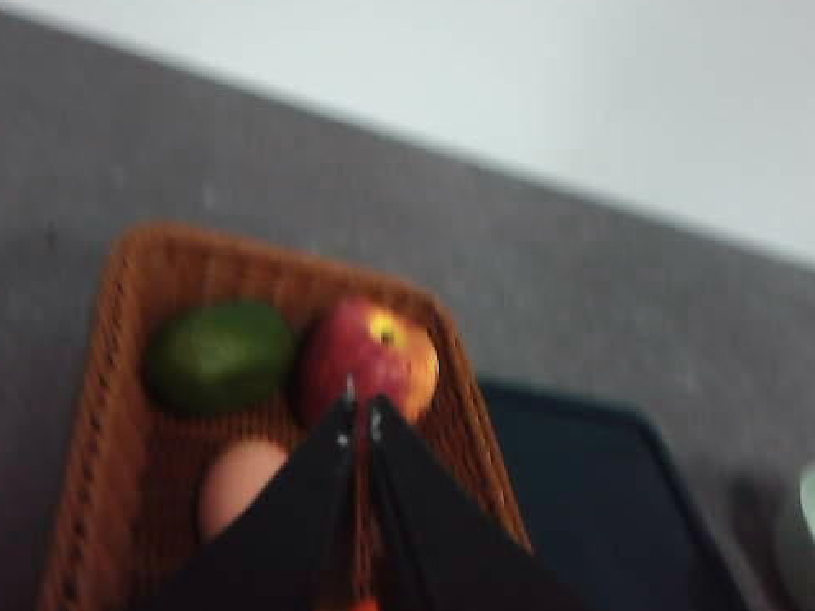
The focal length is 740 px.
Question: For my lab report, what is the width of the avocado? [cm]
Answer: That'd be about 5.1 centimeters.

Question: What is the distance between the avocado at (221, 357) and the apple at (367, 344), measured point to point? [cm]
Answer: That's roughly 7.1 centimeters.

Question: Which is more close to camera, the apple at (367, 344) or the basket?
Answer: The basket sits closer.

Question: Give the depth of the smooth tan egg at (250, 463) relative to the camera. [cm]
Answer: It's 32.3 centimeters away.

